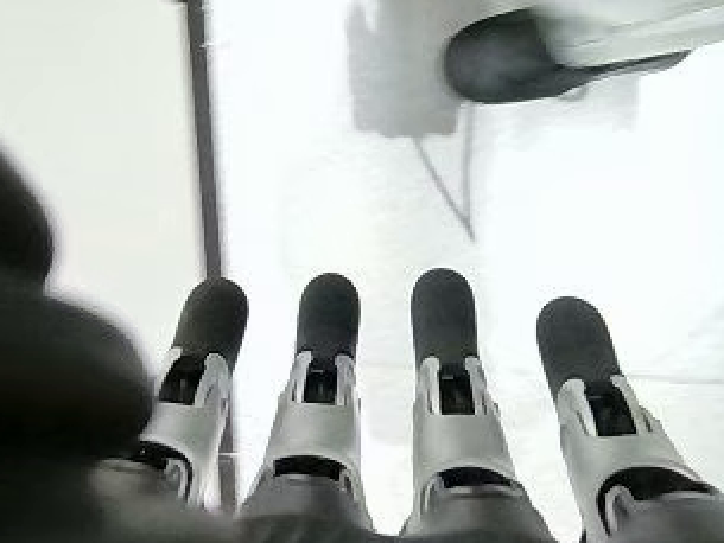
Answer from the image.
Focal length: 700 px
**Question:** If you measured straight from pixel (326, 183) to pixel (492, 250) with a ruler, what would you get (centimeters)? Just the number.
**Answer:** 14.3

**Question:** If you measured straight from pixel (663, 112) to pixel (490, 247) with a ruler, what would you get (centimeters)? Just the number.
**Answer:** 15.1

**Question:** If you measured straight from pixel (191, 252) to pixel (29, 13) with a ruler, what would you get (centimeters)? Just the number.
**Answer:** 22.1

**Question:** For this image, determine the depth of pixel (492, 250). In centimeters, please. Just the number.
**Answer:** 55.6

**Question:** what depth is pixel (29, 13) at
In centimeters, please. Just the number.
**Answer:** 36.5

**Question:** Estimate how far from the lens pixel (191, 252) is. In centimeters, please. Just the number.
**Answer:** 54.6

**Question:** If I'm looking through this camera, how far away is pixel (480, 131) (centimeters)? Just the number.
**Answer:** 54.3

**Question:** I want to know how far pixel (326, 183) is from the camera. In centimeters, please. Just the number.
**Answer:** 57.3

